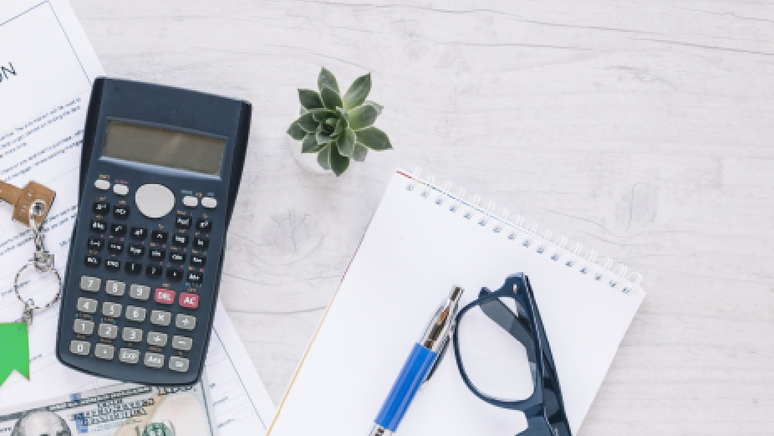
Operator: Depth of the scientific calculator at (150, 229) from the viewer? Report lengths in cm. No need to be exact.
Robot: 55 cm
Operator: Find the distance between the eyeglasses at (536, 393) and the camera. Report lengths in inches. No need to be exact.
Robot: 22 in
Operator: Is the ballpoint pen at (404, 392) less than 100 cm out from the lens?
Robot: Yes
